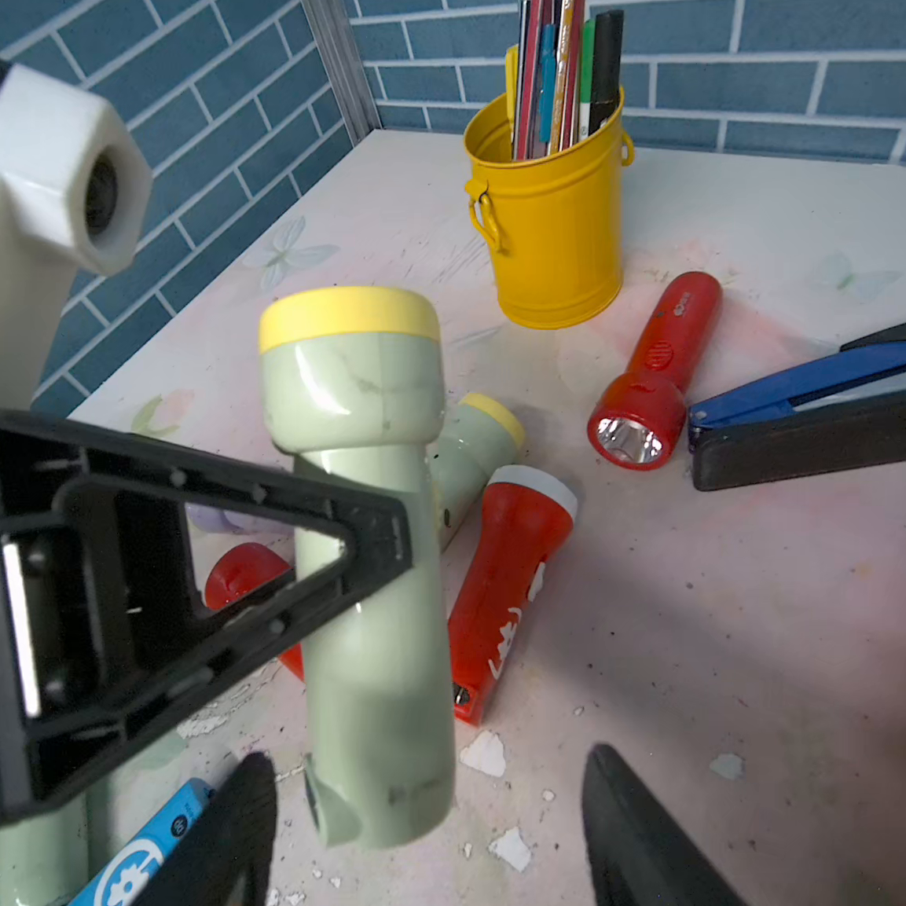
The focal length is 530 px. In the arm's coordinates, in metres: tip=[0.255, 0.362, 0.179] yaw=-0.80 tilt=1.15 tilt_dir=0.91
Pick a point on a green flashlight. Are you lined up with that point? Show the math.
Green flashlight: at (357, 402)
Spot straight below the gripper: (536, 855)
Offset right in the image: about -0.005 m
Offset up in the image: about 0.059 m
Image right, in the arm's axes = (cos(yaw), sin(yaw)) = (cos(-0.80), sin(-0.80)) = (0.697, -0.717)
Image up, in the arm's axes = (-sin(yaw), cos(yaw)) = (0.717, 0.697)
Move = offset right * image right + offset up * image up = -0.005 * (0.697, -0.717) + 0.059 * (0.717, 0.697) = (0.039, 0.045) m
Target = tip + move = (0.255, 0.362) + (0.039, 0.045) = (0.294, 0.407) m
Distance to move = sqrt(0.039^2 + 0.045^2) = 0.060 m
Lined up (within 0.02 m)? 0.060 >= 0.02, so no
